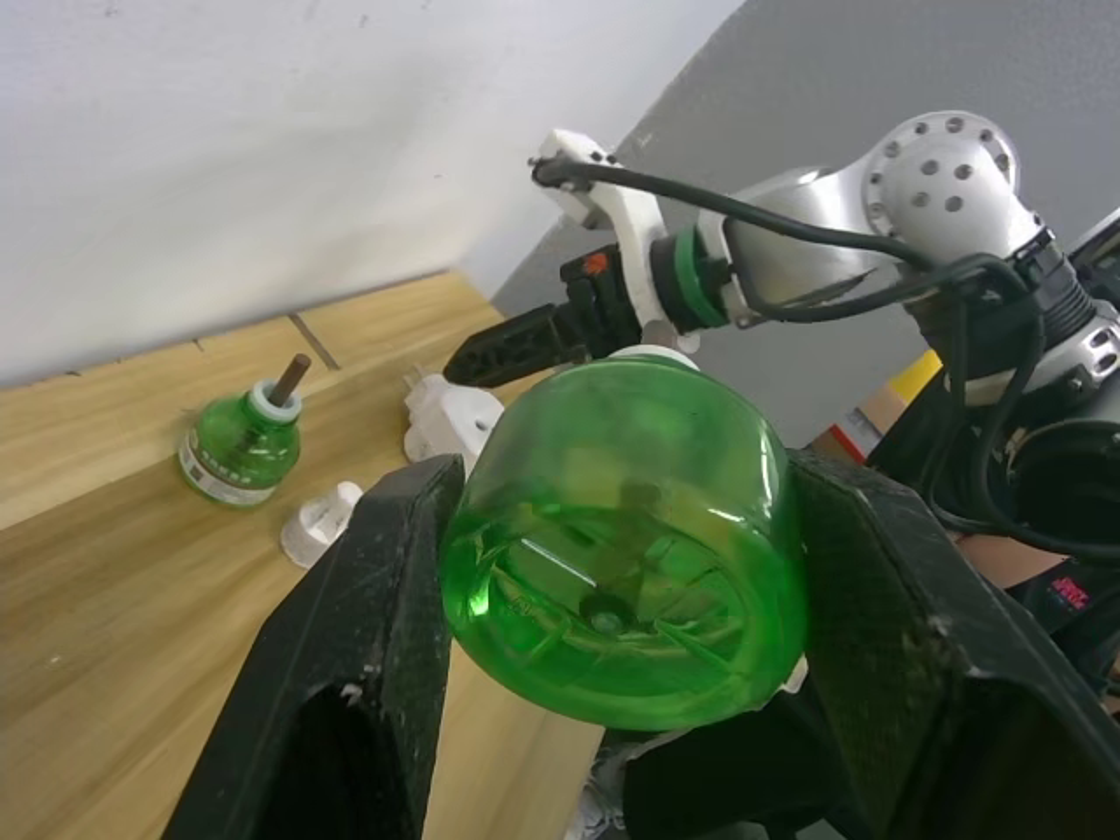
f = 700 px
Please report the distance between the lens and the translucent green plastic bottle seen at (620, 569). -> Around 3.2 in
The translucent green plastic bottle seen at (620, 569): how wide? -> Around 1.7 in
